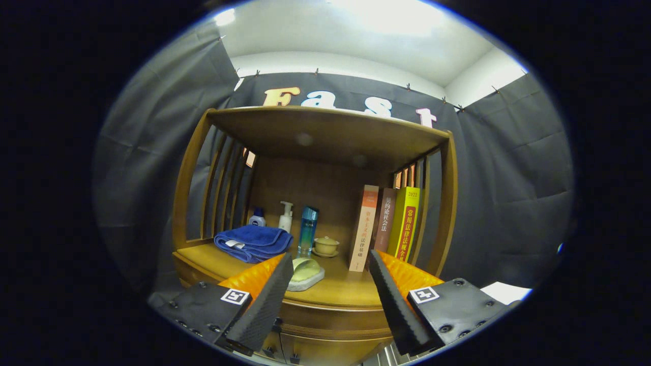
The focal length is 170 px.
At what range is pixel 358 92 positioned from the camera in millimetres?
1062

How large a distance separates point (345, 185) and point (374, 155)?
0.198 metres

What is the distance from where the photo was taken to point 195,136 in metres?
0.287

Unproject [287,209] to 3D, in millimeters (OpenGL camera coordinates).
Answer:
(-160, -85, -597)

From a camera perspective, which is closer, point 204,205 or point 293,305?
point 293,305

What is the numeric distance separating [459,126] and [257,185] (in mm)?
1635

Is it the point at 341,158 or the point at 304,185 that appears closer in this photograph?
the point at 341,158

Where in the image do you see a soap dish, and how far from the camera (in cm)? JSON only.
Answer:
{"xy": [307, 274], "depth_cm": 30.8}

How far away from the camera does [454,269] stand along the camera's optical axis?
81.6 cm

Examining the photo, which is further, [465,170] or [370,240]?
[465,170]

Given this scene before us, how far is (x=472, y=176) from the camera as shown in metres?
0.943

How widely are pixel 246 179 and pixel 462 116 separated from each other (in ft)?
6.003

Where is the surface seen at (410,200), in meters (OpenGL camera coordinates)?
(0.201, -0.030, -0.385)

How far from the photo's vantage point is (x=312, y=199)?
63.6cm

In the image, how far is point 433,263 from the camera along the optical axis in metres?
0.241

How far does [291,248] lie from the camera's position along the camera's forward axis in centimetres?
57.9

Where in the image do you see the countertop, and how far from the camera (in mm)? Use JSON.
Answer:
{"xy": [351, 292], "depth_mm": 293}

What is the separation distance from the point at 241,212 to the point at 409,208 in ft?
1.936

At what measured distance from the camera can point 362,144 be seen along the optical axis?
16.59 inches
